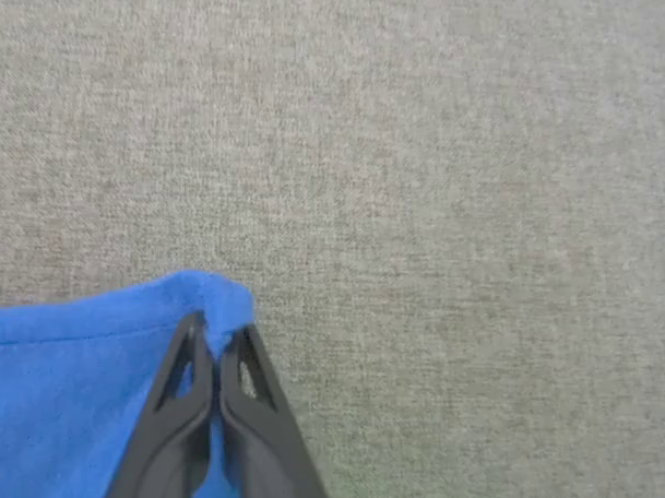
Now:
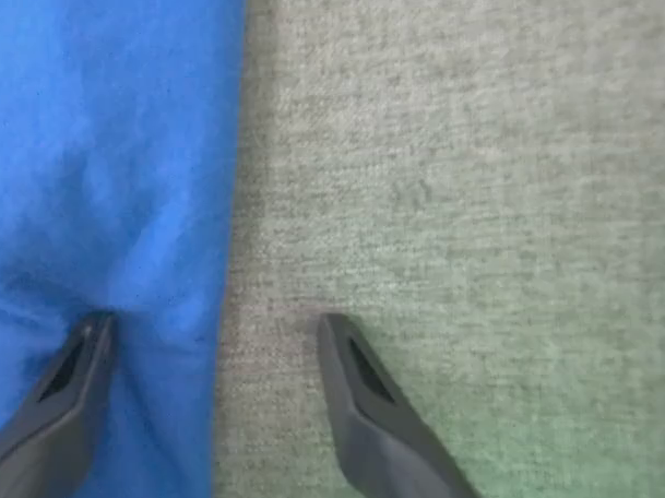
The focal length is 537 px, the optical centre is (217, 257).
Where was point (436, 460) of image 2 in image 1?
on the gripper
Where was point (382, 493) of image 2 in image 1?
on the gripper
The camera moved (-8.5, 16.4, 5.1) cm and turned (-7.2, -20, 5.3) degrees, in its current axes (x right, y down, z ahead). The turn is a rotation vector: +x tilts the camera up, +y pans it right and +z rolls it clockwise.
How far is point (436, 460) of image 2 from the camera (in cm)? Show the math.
Same point in image 1: it moves with the camera, so can't triangulate
Depth by eye: about 7.1 cm
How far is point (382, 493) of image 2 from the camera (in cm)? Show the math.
Same point in image 1: it moves with the camera, so can't triangulate
Depth by eye: about 7.4 cm
